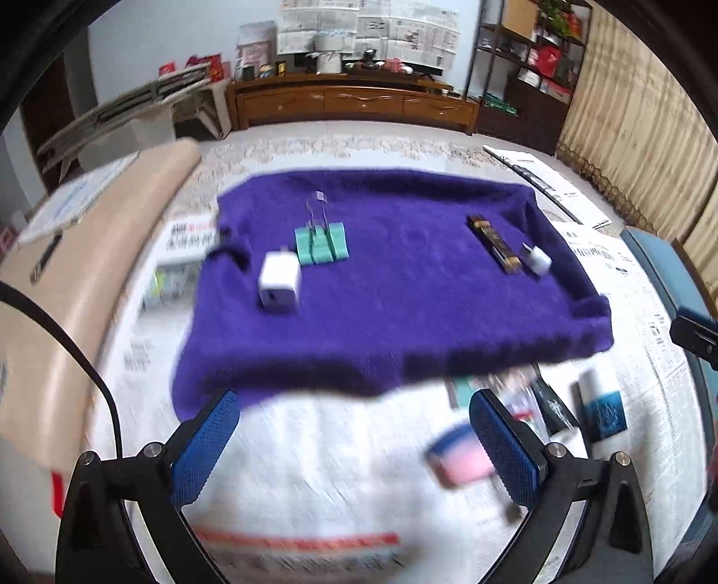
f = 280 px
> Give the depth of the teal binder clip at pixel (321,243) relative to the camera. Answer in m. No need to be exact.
0.22 m
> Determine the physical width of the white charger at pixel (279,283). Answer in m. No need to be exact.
0.03 m
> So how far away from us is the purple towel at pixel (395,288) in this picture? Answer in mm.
213 mm
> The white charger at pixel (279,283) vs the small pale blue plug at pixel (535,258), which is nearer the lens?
the white charger
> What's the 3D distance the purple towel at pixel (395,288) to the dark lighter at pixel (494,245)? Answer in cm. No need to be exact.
12 cm
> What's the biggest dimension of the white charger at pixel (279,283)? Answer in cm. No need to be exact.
4 cm
